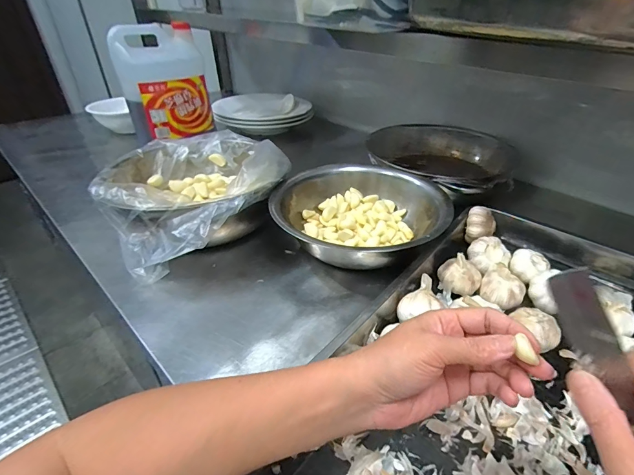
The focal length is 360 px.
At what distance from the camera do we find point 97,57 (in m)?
1.746

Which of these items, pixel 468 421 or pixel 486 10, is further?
pixel 486 10

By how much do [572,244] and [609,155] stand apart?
687 millimetres

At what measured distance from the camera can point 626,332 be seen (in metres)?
0.391

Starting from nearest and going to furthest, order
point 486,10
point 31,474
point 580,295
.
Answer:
point 580,295 < point 31,474 < point 486,10

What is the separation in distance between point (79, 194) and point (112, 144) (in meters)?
0.449

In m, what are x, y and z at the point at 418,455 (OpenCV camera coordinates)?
(0.094, 0.200, 0.321)

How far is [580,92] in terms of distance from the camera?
1017 mm

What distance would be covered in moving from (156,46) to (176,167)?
38.3 cm

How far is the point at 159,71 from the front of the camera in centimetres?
91.4

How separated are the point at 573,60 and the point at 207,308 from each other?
3.986 feet

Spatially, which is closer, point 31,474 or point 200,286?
point 31,474

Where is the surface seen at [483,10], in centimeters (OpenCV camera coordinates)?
(20.2, -27.5, 41.5)

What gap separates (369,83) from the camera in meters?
1.330

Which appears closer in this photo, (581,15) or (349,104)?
(581,15)

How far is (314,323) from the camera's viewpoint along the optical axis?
46.5 centimetres

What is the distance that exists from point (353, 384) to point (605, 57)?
1.218 metres

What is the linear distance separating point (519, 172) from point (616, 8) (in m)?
0.983

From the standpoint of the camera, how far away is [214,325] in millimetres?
476

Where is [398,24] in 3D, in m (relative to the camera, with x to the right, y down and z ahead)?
(0.132, -0.342, 0.567)

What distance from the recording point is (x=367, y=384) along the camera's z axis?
0.243m

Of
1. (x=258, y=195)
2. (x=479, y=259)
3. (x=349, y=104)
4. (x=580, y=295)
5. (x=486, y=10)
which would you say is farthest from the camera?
(x=349, y=104)

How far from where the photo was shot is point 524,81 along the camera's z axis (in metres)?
1.119
